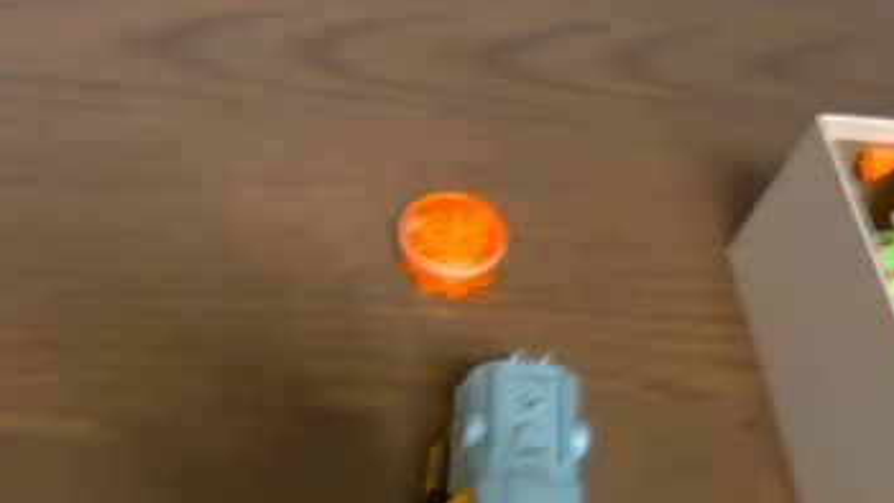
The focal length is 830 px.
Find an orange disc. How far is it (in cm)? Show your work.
Position in the image: (453, 231)
Edges: (404, 258), (504, 225)
Size in the image = √((504 − 404)² + (258 − 225)²) = 105 px
Actual size ≈ 5.5 cm
Distance = focal length × actual size ÷ size in the image = 830 × 5.5 ÷ 105 = 43.5 cm
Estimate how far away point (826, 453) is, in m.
0.377
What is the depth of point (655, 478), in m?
0.392
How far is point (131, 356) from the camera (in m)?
0.378
